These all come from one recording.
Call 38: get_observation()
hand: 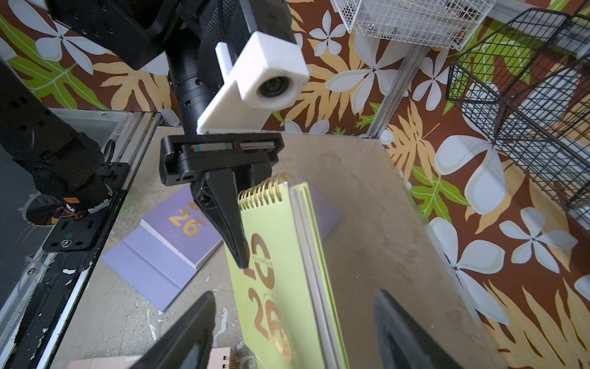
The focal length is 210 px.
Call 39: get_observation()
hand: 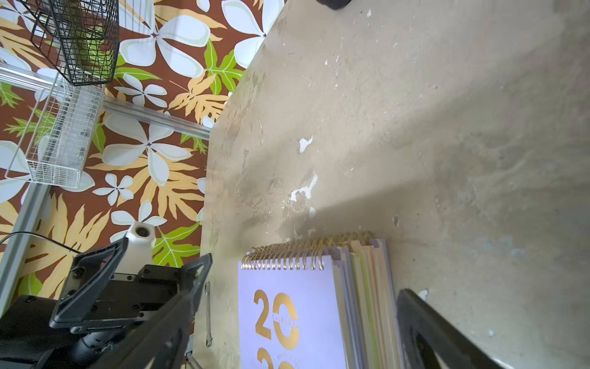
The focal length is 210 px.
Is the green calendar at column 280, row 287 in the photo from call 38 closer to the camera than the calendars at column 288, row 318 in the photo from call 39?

yes

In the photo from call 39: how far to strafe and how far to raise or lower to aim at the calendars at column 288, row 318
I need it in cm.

left by 0.5, down by 7.2

